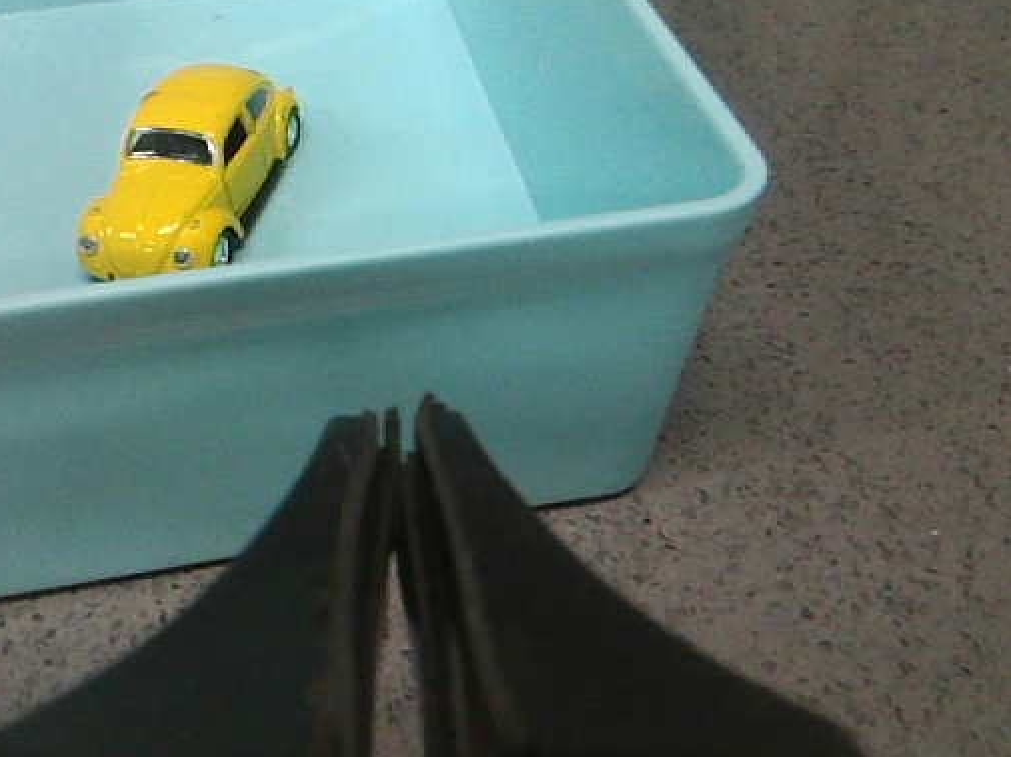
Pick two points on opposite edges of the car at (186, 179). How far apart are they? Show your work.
True size: about 4.3 cm
Opposite edges: (124, 148), (246, 209)
Size in the image = sqrt((246 - 124)^2 + (209 - 148)^2) = 136 px
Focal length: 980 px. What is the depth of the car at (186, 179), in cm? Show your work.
Distance = focal length * true size / size in the image = 980 * 4.3 / 136 = 31.0 cm
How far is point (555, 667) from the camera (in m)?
0.07
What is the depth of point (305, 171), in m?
0.36
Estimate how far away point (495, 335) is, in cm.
19.3
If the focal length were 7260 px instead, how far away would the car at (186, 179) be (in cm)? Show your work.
Distance = focal length * true size / size in the image = 7260 * 4.3 / 136 = 229.5 cm
